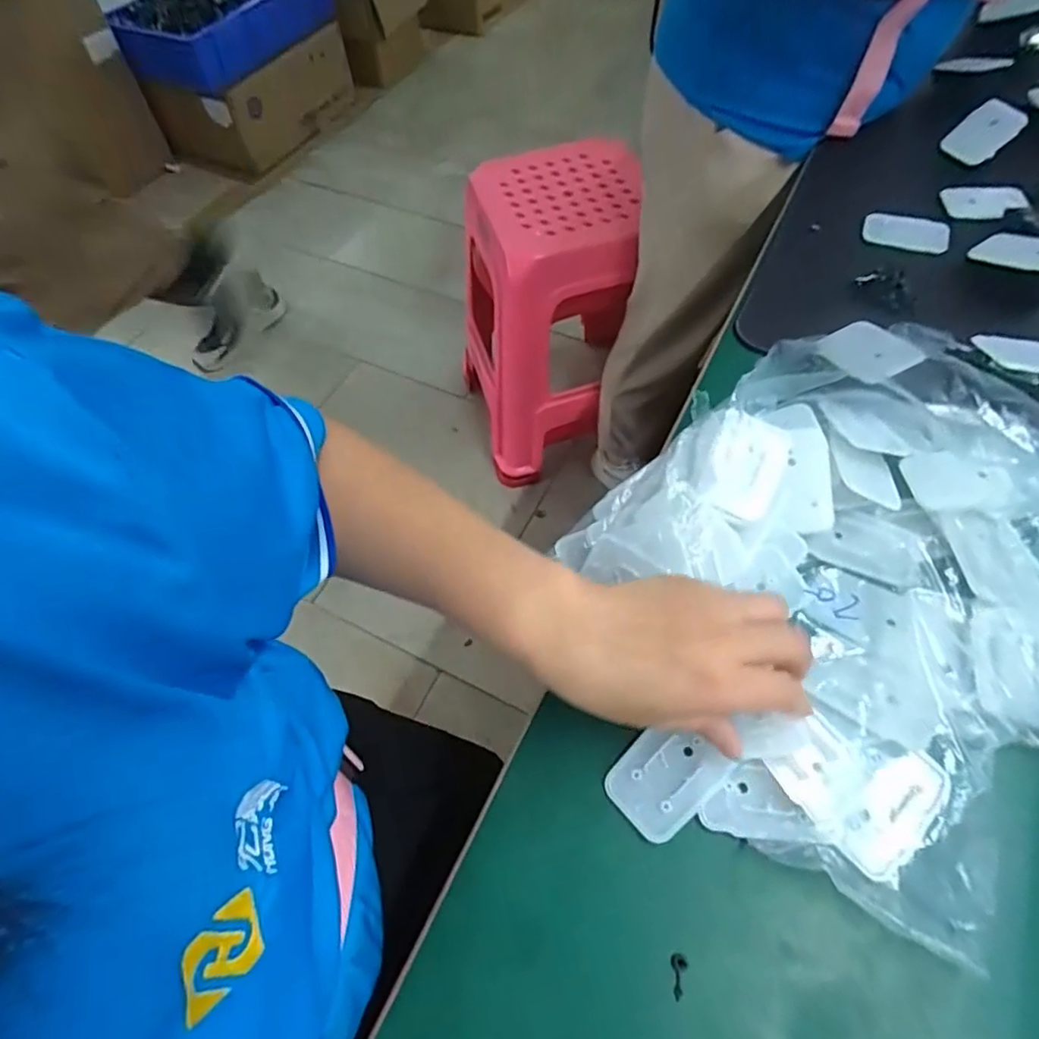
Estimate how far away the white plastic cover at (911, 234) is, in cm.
54.2
